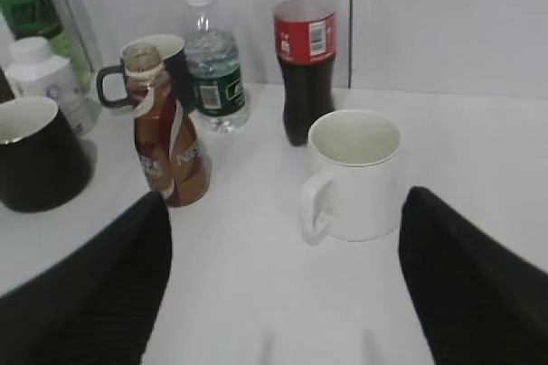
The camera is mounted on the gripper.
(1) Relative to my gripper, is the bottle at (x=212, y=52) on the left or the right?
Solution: left
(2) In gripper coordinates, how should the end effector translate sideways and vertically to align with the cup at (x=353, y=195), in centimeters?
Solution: 5.6 centimeters right and 11.8 centimeters down
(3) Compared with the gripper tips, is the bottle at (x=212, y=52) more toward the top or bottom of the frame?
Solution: top
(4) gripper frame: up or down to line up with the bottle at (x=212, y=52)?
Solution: down
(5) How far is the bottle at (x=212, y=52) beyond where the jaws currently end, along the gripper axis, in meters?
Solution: ~0.368 meters
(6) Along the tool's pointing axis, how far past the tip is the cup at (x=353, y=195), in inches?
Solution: ~7.8 inches
